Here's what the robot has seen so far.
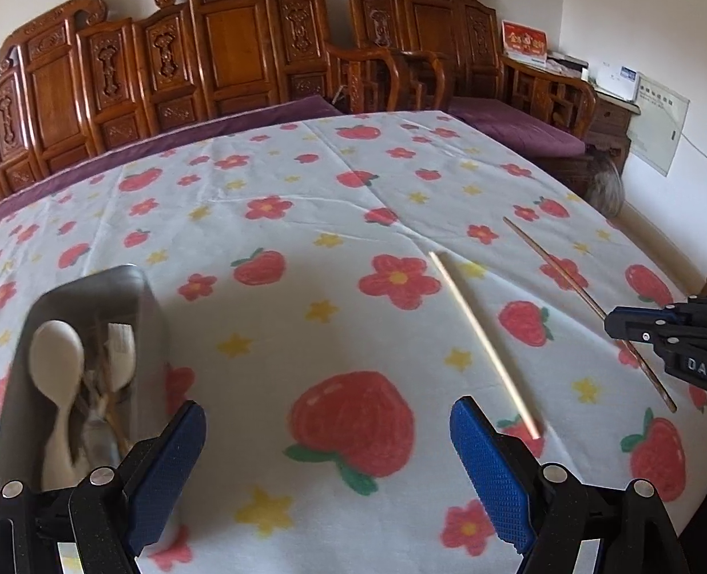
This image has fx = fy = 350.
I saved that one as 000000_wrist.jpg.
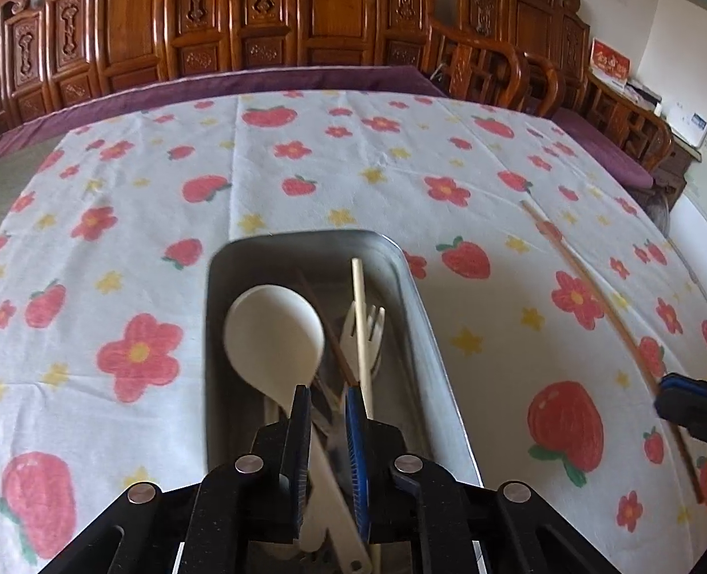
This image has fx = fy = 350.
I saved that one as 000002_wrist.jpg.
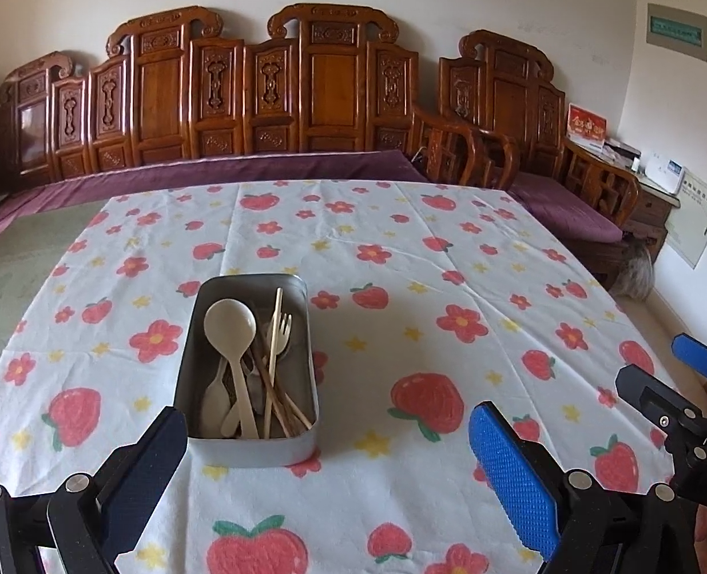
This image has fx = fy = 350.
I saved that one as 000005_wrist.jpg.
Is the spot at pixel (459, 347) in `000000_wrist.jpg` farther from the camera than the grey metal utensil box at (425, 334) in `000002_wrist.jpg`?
yes
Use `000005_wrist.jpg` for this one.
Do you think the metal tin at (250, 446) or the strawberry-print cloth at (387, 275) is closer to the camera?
metal tin
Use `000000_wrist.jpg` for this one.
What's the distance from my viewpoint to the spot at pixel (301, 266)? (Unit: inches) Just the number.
12.5
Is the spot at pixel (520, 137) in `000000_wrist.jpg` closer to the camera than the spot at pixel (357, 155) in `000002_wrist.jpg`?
no
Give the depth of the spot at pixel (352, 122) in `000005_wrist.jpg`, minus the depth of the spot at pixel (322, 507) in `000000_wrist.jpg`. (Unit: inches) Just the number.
45.3
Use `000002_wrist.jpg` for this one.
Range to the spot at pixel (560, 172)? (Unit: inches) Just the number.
18.9
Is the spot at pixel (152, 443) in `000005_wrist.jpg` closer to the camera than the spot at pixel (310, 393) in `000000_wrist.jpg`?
yes
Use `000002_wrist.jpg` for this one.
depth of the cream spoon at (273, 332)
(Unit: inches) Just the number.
7.6
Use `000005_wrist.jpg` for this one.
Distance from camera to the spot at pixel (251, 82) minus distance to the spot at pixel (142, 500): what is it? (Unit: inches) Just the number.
43.9
